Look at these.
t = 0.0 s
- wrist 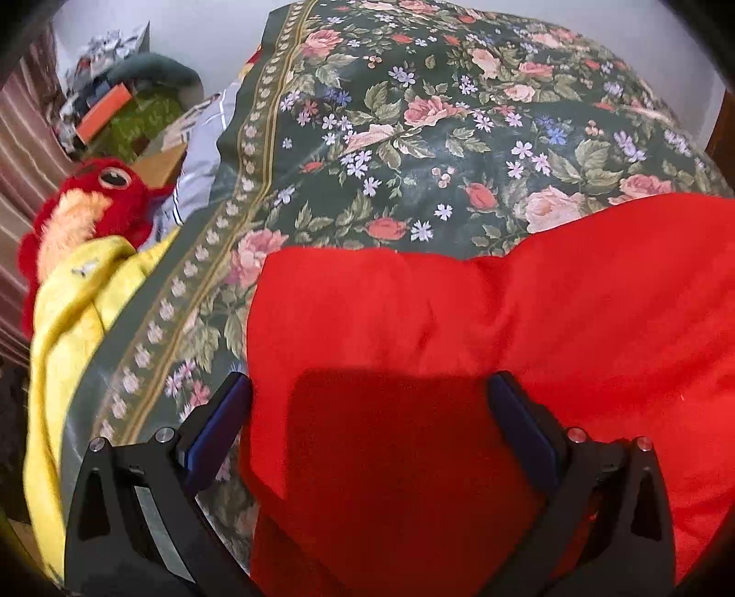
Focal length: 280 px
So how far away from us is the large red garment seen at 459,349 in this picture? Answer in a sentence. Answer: I'd say 10.2 centimeters.
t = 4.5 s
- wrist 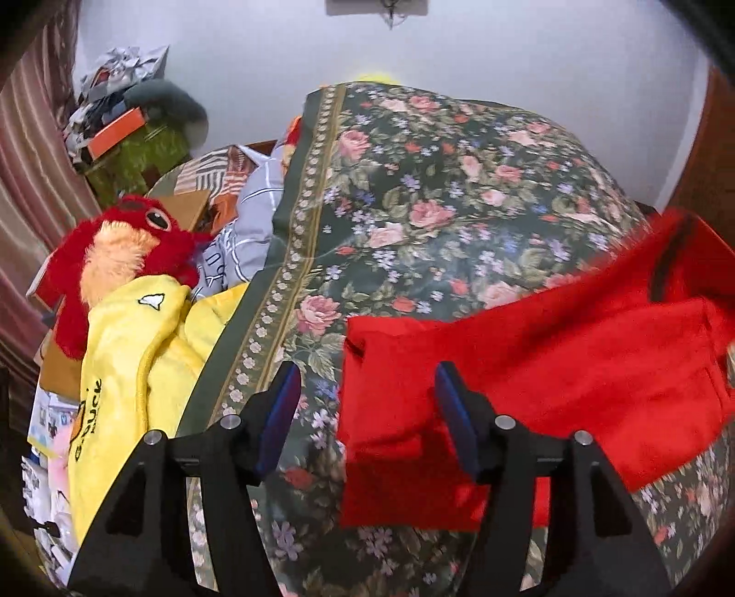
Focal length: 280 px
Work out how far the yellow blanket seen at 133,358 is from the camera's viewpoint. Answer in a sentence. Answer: The depth is 18.1 centimeters.
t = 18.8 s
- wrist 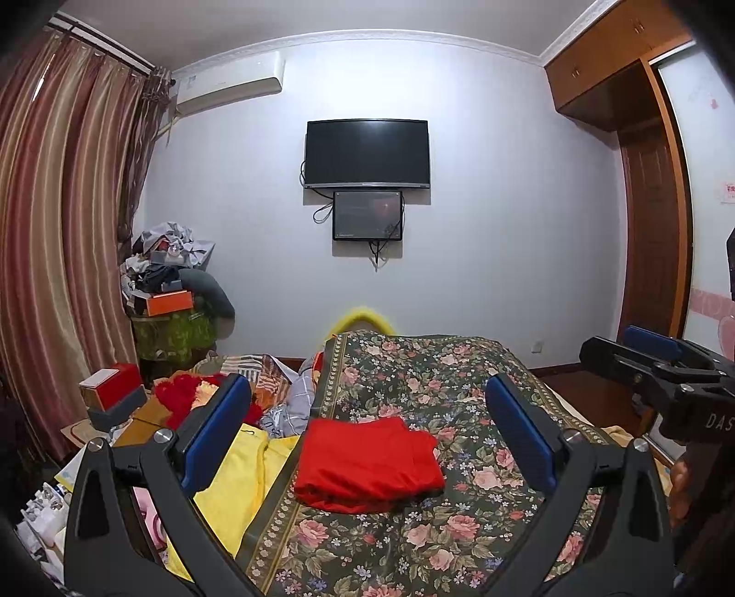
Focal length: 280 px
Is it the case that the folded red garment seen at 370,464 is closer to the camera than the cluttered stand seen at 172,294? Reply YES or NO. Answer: YES
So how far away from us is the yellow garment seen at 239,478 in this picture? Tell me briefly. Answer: 37.9 centimeters from the camera.
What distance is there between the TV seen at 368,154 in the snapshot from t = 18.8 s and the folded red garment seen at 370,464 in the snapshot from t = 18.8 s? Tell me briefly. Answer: Straight line: 154.1 centimeters.
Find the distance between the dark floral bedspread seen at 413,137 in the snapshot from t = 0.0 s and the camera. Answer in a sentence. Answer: I'd say 17.2 centimeters.
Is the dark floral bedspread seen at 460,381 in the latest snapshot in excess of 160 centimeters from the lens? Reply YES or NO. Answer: NO
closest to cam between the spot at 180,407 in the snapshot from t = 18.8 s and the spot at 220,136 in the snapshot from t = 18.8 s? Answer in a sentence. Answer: That's the spot at 180,407 in the snapshot from t = 18.8 s.
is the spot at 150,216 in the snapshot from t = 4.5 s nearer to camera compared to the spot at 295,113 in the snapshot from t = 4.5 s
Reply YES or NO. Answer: YES
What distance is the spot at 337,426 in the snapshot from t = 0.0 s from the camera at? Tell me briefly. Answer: Around 9.2 centimeters.
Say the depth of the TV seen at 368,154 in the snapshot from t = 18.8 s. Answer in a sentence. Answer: The camera is 149.5 centimeters from the TV seen at 368,154 in the snapshot from t = 18.8 s.
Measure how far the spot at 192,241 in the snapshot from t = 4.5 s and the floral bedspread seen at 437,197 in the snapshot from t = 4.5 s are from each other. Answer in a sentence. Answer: It's about 38.0 centimeters.
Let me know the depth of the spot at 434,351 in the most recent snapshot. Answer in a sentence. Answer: It's roughly 99.2 centimeters from the lens.
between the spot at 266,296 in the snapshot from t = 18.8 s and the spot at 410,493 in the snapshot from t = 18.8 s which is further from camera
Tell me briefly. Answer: the spot at 266,296 in the snapshot from t = 18.8 s
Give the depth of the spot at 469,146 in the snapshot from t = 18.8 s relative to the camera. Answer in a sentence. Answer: It's about 154.1 centimeters away.
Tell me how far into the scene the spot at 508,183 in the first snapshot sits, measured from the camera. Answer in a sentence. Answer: I'd estimate 15.0 centimeters.
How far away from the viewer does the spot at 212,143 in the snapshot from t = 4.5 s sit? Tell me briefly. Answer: About 119.4 centimeters from the camera.
